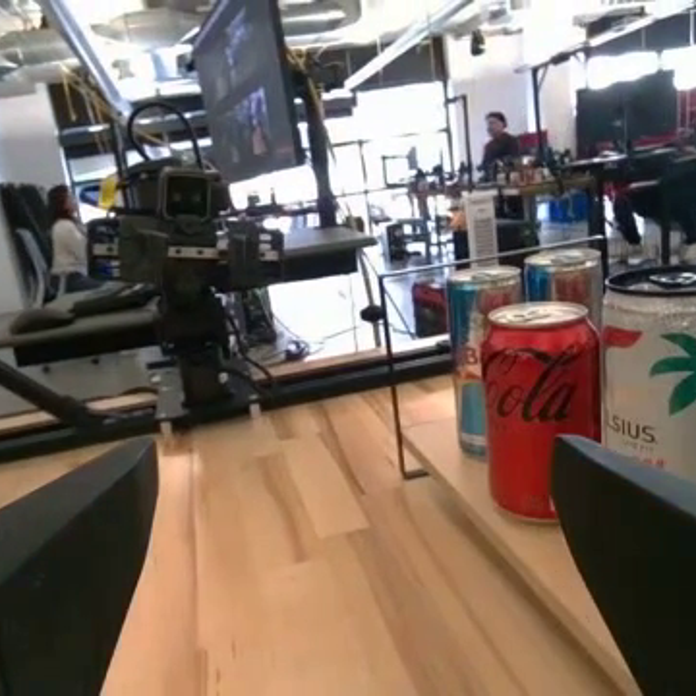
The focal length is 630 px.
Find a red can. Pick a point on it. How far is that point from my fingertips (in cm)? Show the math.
Where the fingertips would meet: at (362, 458), depth ~ 10.9 cm
Red can: at (542, 345), depth ~ 33.6 cm
Ahead = object depth - fingertip depth = 33.6 - 10.9 = 22.7 cm
Right of the fingertips ~ 11.9 cm
Down from the fingertips ~ -2.2 cm
Distance = sqrt(ahead**2 + right**2 + down**2) = sqrt(22.7**2 + 11.9**2 + (-2.2)**2) = 25.7 cm
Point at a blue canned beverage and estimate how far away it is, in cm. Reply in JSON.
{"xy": [482, 289], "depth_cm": 43.0}
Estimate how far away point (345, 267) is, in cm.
120.6
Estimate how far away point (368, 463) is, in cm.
58.6
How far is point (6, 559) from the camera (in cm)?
6.3
